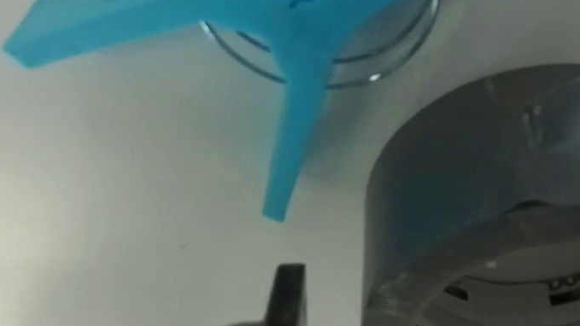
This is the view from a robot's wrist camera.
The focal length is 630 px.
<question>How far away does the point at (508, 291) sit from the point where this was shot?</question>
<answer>The point at (508, 291) sits about 20.4 cm away.</answer>
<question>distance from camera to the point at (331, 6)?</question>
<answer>Around 13.0 cm.</answer>
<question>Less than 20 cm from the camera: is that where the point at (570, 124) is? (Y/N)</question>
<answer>Y</answer>
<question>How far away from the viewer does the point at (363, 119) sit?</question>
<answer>About 17.7 cm.</answer>
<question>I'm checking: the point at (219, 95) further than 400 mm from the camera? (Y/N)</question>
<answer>N</answer>
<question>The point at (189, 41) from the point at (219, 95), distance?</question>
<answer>Estimated: 1.8 cm.</answer>
